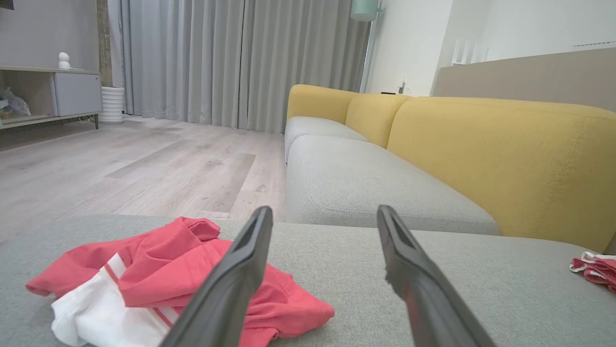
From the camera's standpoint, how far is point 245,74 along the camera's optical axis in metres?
3.46

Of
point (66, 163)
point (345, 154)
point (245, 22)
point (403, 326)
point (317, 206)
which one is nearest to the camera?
point (403, 326)

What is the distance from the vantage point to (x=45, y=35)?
7.305 ft

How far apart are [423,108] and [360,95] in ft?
4.21

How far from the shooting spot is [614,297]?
0.33m

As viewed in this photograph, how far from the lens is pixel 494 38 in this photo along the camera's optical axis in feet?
5.42

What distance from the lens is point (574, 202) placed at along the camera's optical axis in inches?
24.48

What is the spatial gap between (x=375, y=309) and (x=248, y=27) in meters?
3.67

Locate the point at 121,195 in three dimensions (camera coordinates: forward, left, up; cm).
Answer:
(129.6, 88.2, -10.8)

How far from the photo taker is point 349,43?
346.7 centimetres

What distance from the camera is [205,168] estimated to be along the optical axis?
6.133 ft

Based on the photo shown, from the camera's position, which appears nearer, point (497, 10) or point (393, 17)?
point (497, 10)

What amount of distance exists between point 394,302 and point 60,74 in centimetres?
268.1

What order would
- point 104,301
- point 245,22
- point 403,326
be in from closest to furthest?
point 104,301 → point 403,326 → point 245,22

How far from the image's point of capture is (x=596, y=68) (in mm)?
817

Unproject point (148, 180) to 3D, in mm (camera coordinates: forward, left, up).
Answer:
(1523, 883, -38)

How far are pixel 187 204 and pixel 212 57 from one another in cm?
264.2

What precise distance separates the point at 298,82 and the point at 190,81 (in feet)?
4.34

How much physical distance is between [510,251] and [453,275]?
0.19 m

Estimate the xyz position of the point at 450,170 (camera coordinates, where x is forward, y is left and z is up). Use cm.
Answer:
(102.5, -56.4, 1.1)

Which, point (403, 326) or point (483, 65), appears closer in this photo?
point (403, 326)

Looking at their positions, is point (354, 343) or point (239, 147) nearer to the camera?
point (354, 343)

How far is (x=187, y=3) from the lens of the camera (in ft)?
10.49
